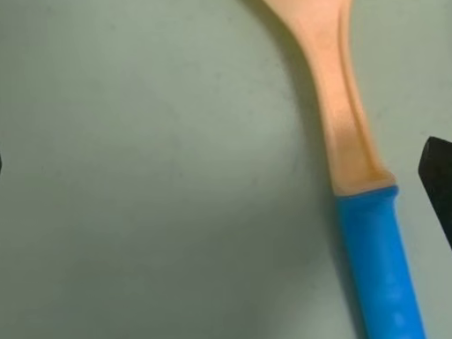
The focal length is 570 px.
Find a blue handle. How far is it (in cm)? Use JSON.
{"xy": [366, 211], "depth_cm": 14.8}
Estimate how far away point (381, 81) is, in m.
0.163
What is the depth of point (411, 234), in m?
0.159
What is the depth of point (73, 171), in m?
0.165
